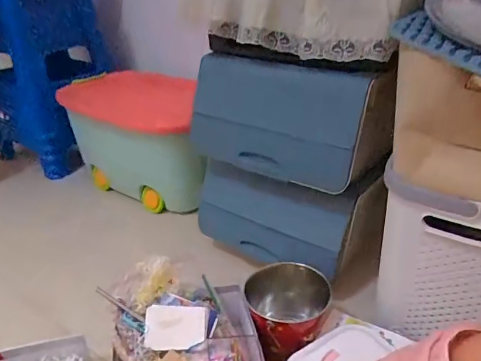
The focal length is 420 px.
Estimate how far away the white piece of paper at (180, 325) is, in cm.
69.7
